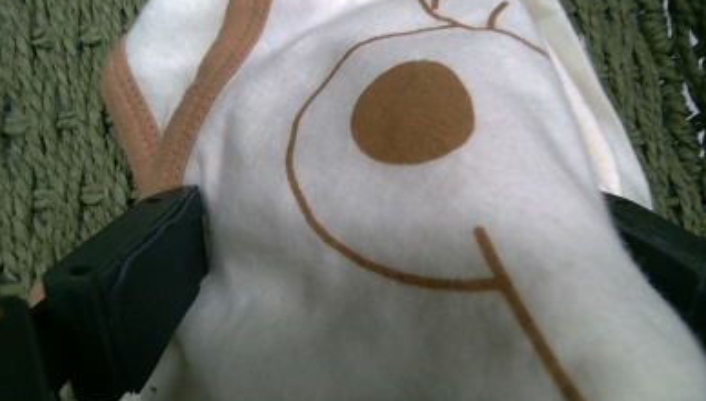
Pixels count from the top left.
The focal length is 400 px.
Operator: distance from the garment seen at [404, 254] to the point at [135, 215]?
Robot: 54 mm.
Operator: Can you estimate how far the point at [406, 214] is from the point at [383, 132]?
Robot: 17 mm.
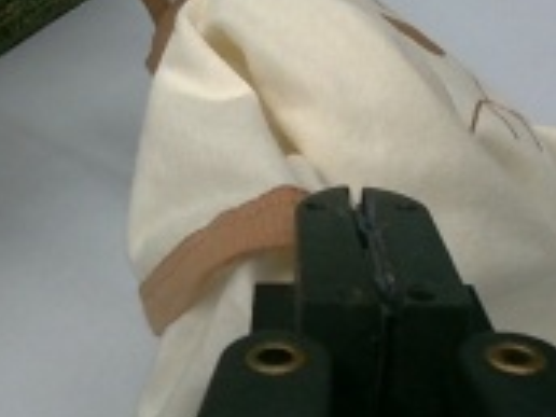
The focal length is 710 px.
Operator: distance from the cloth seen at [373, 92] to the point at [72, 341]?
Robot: 143 mm.
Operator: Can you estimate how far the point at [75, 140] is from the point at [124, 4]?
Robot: 110 mm.
